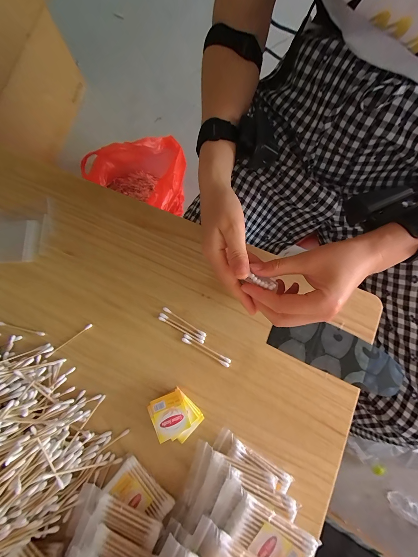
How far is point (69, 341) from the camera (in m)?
0.312
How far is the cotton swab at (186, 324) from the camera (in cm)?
31.7
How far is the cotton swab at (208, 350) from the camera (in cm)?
30.8
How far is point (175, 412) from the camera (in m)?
0.270
